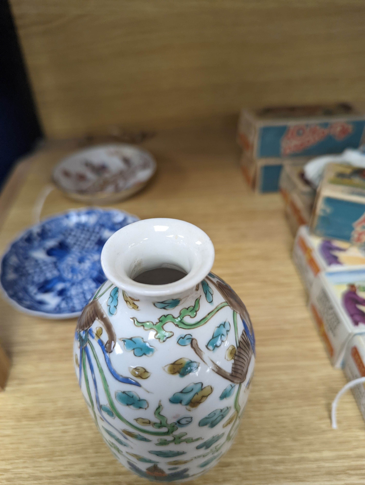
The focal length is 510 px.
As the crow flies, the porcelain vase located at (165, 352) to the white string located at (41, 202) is 31 centimetres.
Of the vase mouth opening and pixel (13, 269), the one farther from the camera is pixel (13, 269).
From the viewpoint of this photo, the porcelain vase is 26 centimetres away.
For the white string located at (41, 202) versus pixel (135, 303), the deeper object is the white string located at (41, 202).
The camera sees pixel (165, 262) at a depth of 29 centimetres.
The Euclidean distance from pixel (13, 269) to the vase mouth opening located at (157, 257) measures 19 centimetres.
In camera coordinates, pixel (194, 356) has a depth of 26 centimetres.
